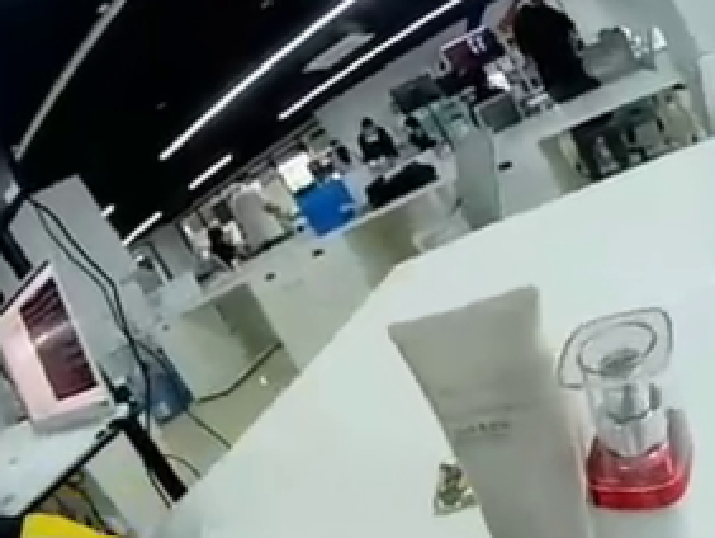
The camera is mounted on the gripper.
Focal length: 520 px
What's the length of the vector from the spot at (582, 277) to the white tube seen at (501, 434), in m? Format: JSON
{"value_m": 0.52}
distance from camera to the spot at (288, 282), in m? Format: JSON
{"value_m": 3.05}
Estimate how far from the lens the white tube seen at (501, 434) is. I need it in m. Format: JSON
{"value_m": 0.18}
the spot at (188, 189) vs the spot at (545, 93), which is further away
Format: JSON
{"value": "spot at (188, 189)"}
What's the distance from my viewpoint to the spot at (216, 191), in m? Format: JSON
{"value_m": 5.41}
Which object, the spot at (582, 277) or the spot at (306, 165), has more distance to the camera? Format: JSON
{"value": "spot at (306, 165)"}
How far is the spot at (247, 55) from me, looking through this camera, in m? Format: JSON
{"value_m": 4.74}
